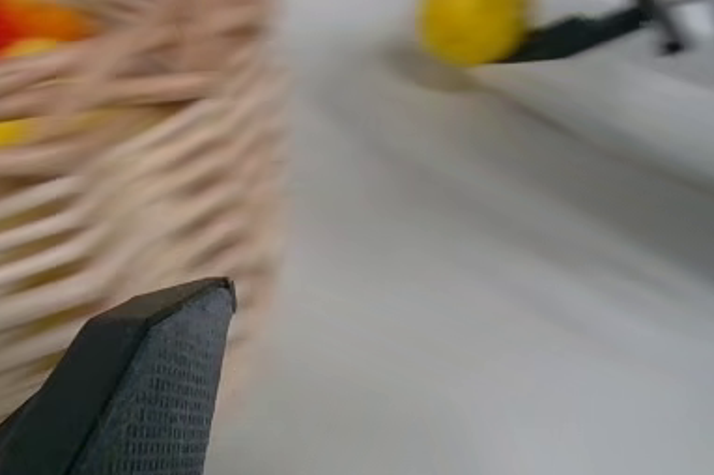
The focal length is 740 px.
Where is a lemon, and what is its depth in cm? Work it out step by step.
Position in the image: (475, 15)
Endpoints: (421, 14), (529, 14)
Apparent size = 529 - 421 = 108 px
Actual size ≈ 4.8 cm
Depth = focal length · actual size / apparent size = 740 · 4.8 / 108 = 32.9 cm
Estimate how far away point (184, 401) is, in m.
0.084
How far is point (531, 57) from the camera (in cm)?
33.0
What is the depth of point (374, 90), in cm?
33.0
